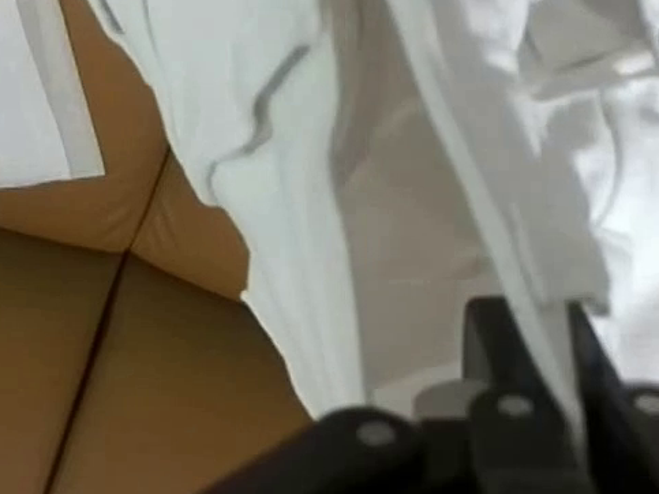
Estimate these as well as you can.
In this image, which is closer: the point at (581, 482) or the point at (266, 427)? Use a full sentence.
Checking the point at (581, 482) against the point at (266, 427), the one with less depth is the point at (581, 482).
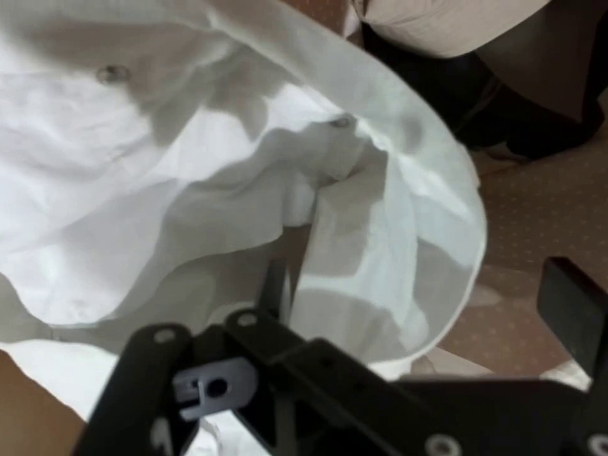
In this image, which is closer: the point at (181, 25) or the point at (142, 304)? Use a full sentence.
Checking the point at (181, 25) against the point at (142, 304), the one with less depth is the point at (181, 25).
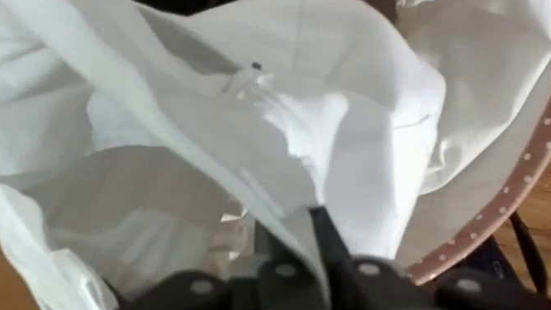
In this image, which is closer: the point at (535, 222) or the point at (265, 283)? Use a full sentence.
Checking the point at (535, 222) against the point at (265, 283), the one with less depth is the point at (265, 283).
